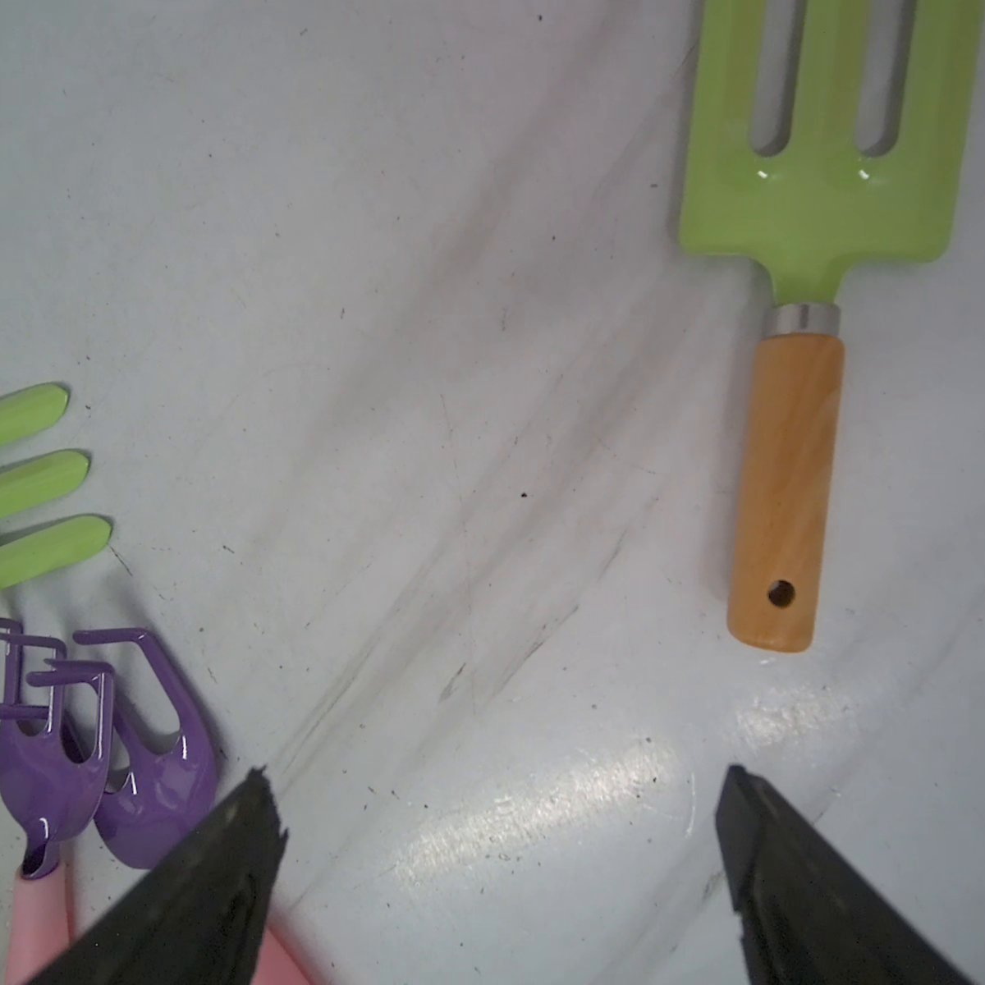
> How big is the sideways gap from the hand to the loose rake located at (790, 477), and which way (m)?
0.075 m right.
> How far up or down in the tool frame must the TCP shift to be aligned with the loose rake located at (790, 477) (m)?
0.026 m up.
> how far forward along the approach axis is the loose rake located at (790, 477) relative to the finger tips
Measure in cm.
7.1 cm.
